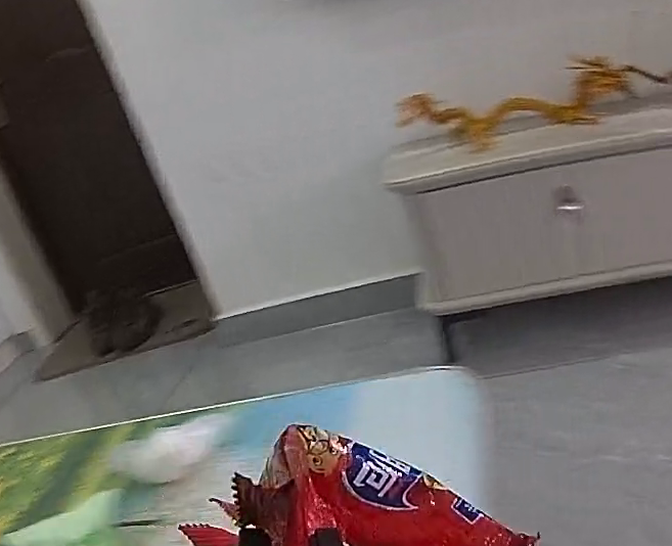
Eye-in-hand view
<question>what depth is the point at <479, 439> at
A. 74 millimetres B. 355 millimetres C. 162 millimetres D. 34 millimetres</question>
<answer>B</answer>
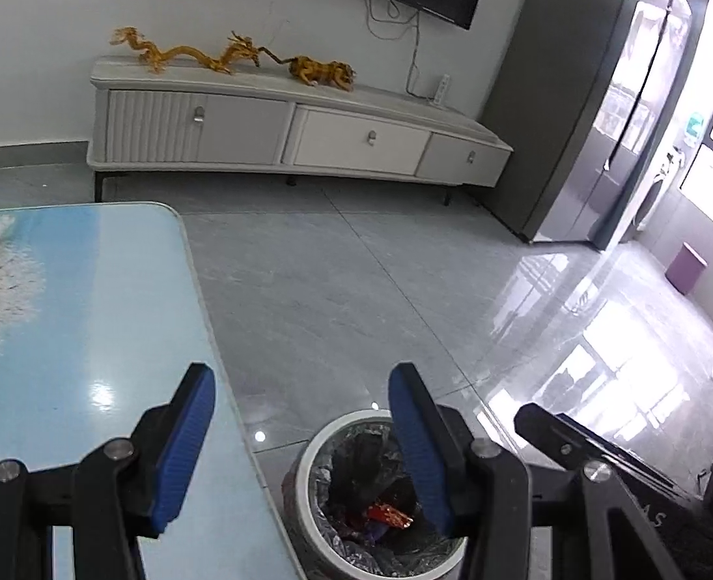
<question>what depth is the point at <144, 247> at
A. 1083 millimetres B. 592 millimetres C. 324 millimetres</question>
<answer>C</answer>
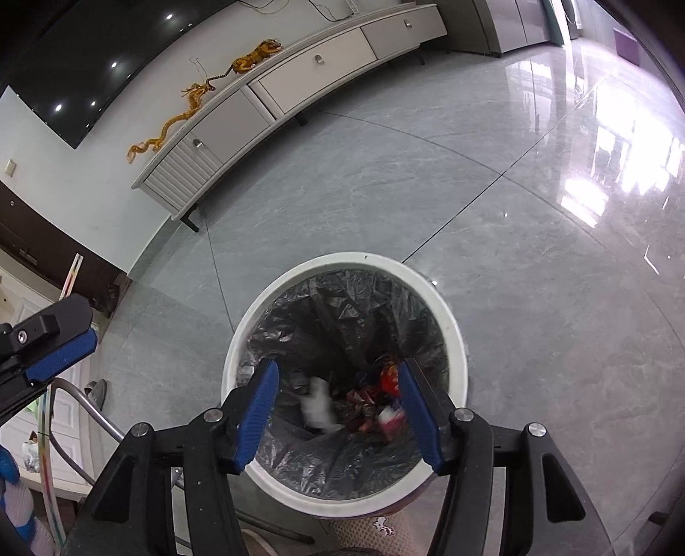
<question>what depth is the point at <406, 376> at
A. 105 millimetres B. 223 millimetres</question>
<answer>A</answer>
